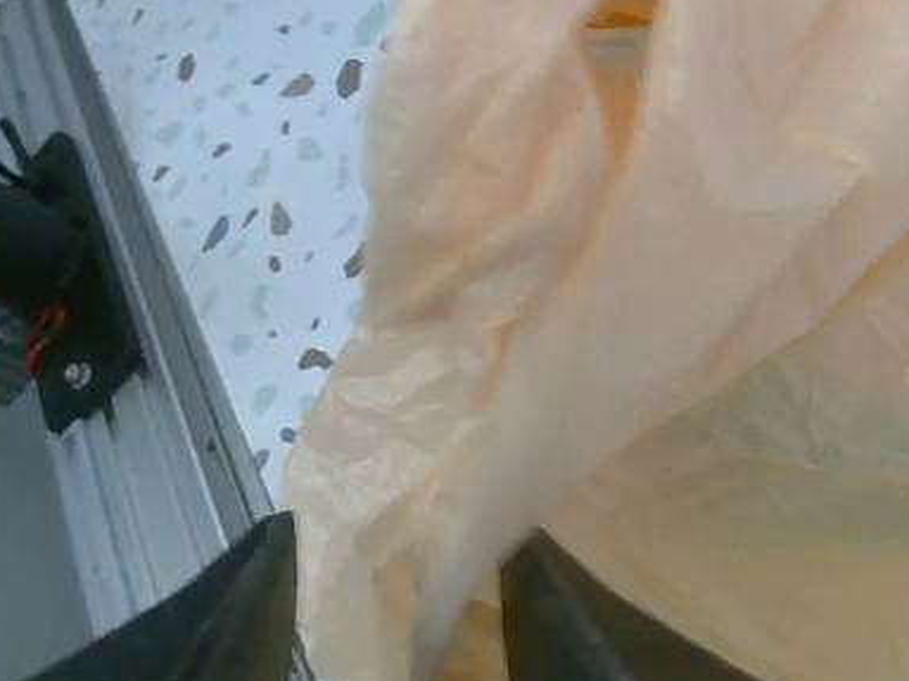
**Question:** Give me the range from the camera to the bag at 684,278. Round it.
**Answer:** The bag at 684,278 sits about 12 cm away.

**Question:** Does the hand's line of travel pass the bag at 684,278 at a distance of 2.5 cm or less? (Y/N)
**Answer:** N.

